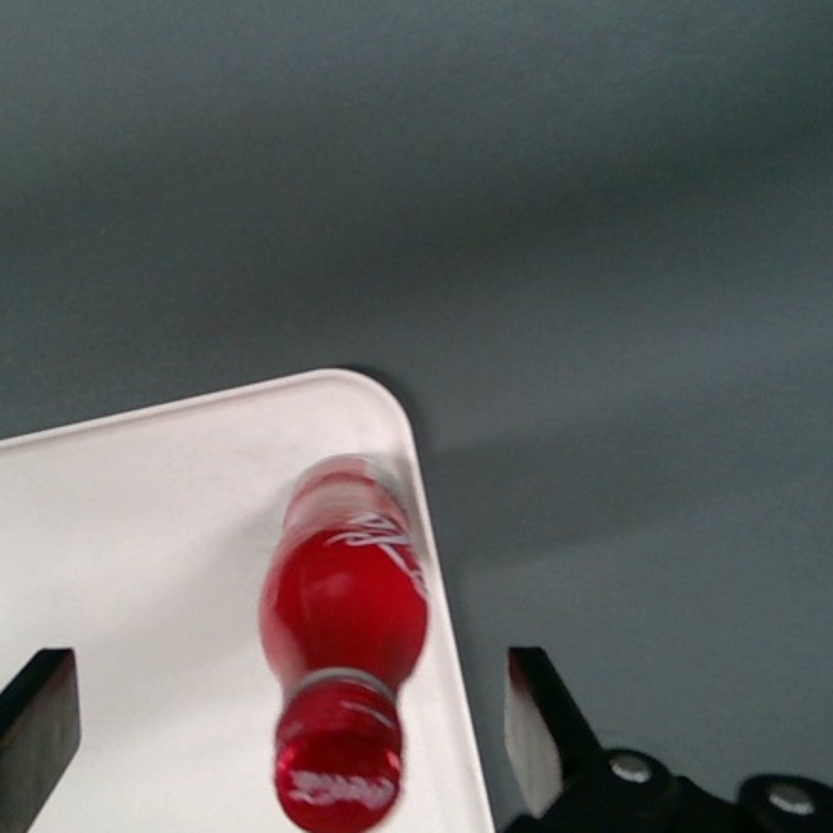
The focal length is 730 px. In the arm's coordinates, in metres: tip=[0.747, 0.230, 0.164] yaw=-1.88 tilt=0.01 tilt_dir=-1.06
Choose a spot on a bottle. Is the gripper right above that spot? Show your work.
Bottle: pixel (344, 592)
Where the gripper would land: (295, 579)
Error right in the image ≈ 0.014 m
Error up in the image ≈ -0.001 m
Image right, in the arm's axes = (cos(yaw), sin(yaw)) = (cos(-1.88), sin(-1.88)) = (-0.304, -0.953)
Image up, in the arm's axes = (-sin(yaw), cos(yaw)) = (0.953, -0.304)
Move = error right × image right + error up × image up = 0.014 × (-0.304, -0.953) + (-0.001) × (0.953, -0.304) = (-0.005, -0.013) m
New position = tip + move = (0.747, 0.230) + (-0.005, -0.013) = (0.742, 0.217) m
Length of the move = √((-0.005)² + (-0.013)²) = 0.014 m
Lined up (within 0.02 m)? 0.014 < 0.02, so yes
